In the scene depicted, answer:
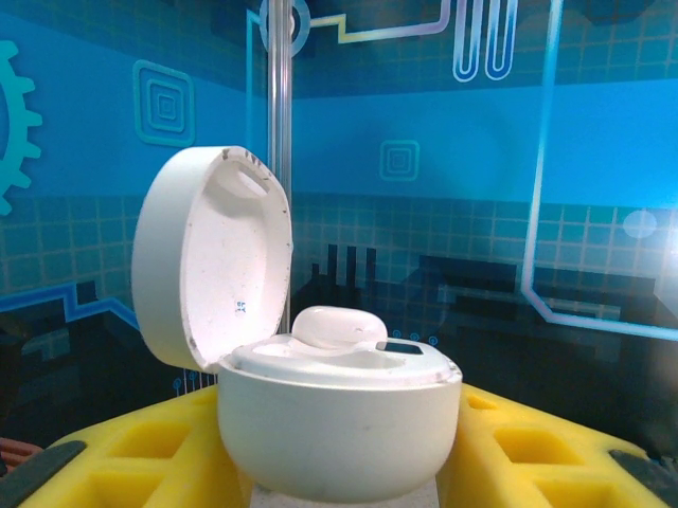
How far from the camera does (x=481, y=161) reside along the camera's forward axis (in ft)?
2.377

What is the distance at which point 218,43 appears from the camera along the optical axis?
707mm

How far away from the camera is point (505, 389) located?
760mm

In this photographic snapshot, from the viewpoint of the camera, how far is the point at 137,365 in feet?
2.022

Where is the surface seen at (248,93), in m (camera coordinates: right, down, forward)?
(-0.174, -0.307, 0.789)

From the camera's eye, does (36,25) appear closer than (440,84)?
Yes

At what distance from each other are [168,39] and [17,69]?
230 mm

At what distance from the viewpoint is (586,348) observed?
0.693 m

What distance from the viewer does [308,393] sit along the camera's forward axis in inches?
2.23

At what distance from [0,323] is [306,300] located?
25.27 inches

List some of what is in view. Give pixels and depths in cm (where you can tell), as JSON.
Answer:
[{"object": "lid", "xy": [212, 270]}, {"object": "white charging case", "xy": [339, 434], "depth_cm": 5.6}]

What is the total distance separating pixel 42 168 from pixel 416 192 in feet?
1.897

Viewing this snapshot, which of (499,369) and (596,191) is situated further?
(499,369)

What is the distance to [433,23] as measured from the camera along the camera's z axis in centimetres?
72.0

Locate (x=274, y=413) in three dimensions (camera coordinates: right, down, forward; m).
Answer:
(-0.009, 0.023, 0.058)

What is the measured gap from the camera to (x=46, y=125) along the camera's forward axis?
0.472 meters

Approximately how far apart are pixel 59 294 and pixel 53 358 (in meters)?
0.079
